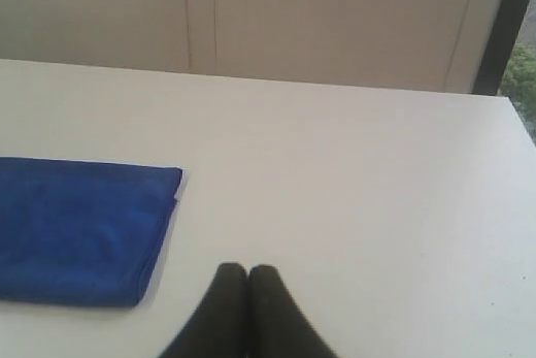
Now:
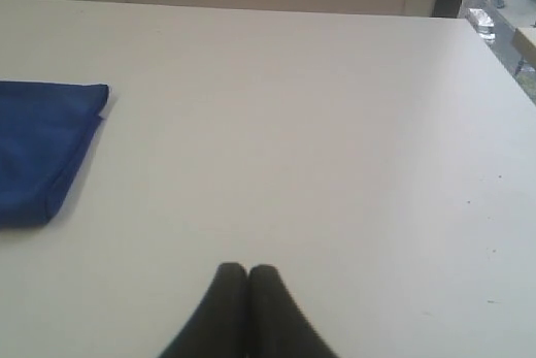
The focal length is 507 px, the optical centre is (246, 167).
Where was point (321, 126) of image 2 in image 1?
[365, 215]
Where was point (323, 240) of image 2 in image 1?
[363, 335]
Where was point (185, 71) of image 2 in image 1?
[246, 151]
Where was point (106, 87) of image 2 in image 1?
[180, 170]
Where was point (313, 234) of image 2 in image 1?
[356, 329]
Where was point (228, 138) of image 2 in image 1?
[283, 225]
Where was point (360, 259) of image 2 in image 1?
[395, 356]
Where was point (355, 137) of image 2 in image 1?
[395, 229]
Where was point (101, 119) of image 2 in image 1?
[176, 201]
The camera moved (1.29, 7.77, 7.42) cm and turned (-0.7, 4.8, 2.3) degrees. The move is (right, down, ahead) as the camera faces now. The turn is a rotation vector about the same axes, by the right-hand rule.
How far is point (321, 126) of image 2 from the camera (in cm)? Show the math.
Same point in image 1: (365, 215)
Lens distortion: small
Without the rotation = (365, 215) rotated by (0.7, -4.8, -2.3) degrees = (323, 204)
Parallax in y = 204 - 126 = 78 px
Pixels from centre = 204 - 167 = 37 px
Depth = (focal length * move down - pixels from centre * move ahead) / parallax = (507 * 7.77 - 37 * 7.42) / 78 = (3939.39 - 274.54) / 78 = 3664.85 / 78 = 47.0 cm
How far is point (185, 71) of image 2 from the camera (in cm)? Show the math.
Same point in image 1: (246, 151)
Lens distortion: small
Without the rotation = (246, 151) rotated by (0.7, -4.8, -2.3) degrees = (203, 146)
Parallax in y = 146 - 71 = 75 px
Pixels from centre = 146 - 167 = -21 px
Depth = (focal length * move down - pixels from centre * move ahead) / parallax = (507 * 7.77 - (-21) * 7.42) / 75 = (3939.39 - (-155.82)) / 75 = 4095.21 / 75 = 54.6 cm
